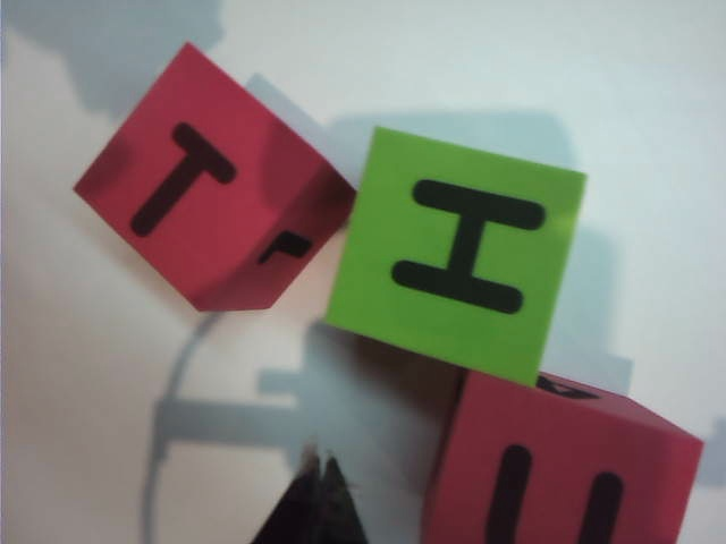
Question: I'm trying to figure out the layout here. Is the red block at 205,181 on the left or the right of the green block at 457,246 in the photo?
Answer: left

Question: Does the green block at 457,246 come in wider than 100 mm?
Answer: no

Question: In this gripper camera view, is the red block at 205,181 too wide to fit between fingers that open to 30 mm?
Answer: yes

